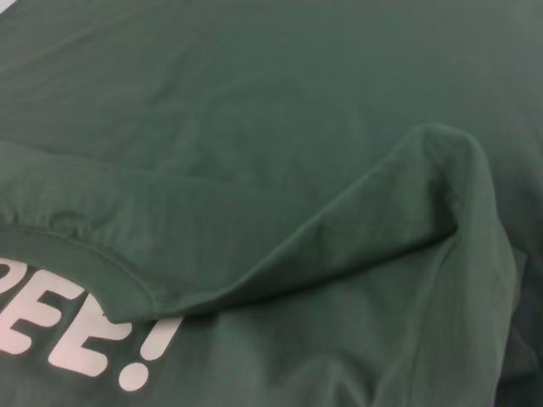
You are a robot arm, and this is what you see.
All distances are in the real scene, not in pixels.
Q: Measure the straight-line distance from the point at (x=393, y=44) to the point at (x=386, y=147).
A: Approximately 110 millimetres.
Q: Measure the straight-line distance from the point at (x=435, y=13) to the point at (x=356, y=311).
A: Approximately 262 millimetres.
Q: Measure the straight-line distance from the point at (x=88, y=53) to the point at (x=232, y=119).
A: Approximately 176 millimetres.
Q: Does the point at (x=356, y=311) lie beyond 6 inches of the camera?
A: Yep.
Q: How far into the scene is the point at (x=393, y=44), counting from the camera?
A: Approximately 381 millimetres.
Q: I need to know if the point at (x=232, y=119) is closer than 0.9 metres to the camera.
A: Yep.
